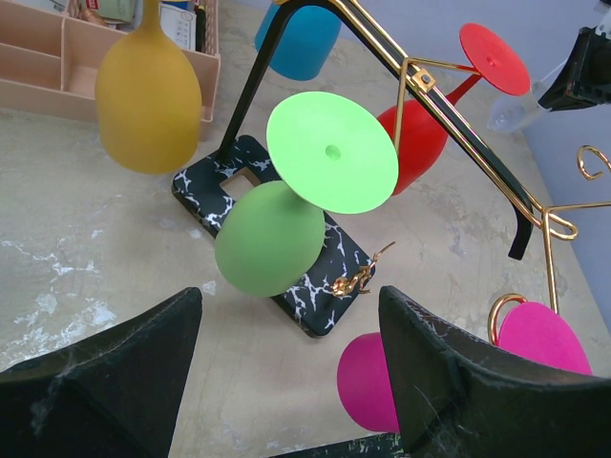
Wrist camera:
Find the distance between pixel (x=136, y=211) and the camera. ~42.4 centimetres
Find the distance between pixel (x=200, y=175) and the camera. ~45.6 centimetres
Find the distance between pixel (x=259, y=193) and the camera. ~26.6 centimetres
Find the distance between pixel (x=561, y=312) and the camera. ~68.5 centimetres
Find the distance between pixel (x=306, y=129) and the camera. ~19.3 centimetres
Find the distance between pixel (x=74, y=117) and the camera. ~43.3 centimetres
